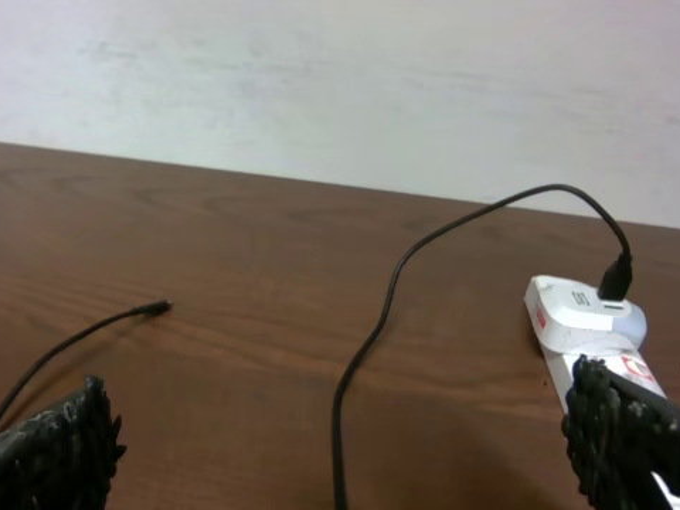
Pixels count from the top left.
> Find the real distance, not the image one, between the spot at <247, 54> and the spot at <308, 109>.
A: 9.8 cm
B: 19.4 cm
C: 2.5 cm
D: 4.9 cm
A: 9.8 cm
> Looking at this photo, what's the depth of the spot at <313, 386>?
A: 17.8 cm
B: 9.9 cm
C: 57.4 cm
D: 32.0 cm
D: 32.0 cm
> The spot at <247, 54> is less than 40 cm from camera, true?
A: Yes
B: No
B: No
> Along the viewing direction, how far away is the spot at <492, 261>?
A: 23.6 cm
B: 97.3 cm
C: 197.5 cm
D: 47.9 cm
D: 47.9 cm
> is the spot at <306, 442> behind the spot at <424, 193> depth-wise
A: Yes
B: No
B: No
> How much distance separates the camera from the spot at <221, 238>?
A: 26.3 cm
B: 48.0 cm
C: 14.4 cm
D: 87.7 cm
B: 48.0 cm
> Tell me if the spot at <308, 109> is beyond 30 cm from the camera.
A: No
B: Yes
B: Yes
